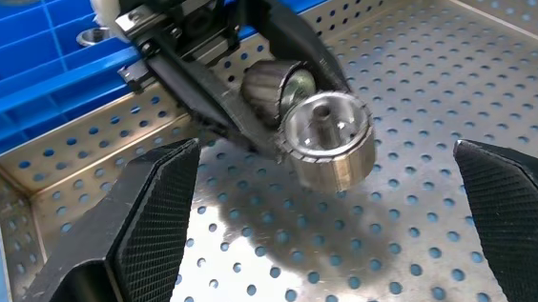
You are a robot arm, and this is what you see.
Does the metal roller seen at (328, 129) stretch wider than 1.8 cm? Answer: Yes.
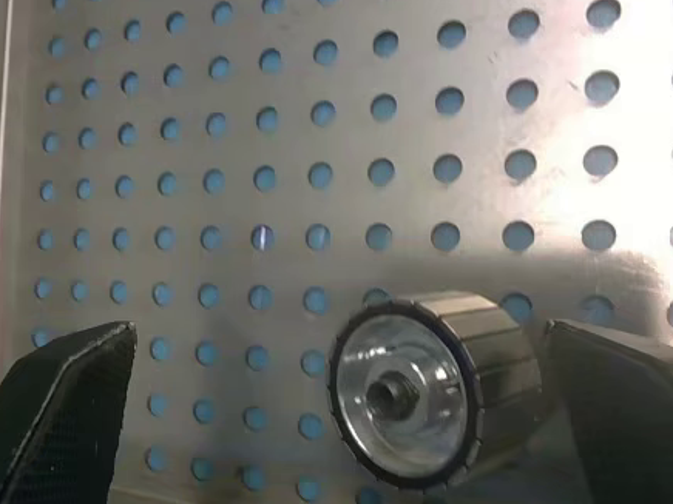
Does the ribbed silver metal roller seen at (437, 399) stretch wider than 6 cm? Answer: No.
